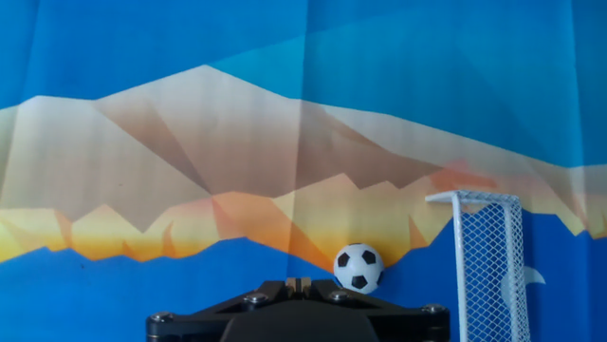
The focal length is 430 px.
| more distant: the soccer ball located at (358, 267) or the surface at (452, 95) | the surface at (452, 95) |
